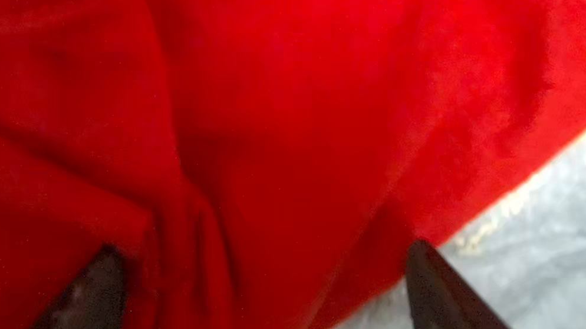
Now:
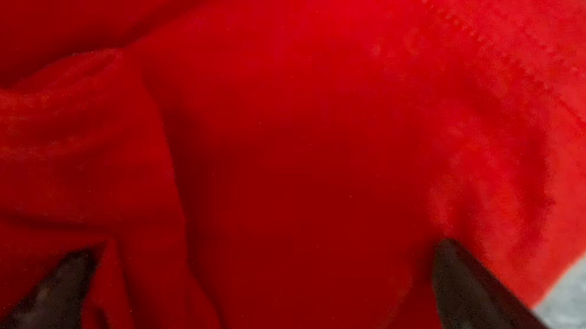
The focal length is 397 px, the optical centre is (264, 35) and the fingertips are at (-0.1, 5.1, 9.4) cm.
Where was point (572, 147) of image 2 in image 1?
[572, 28]
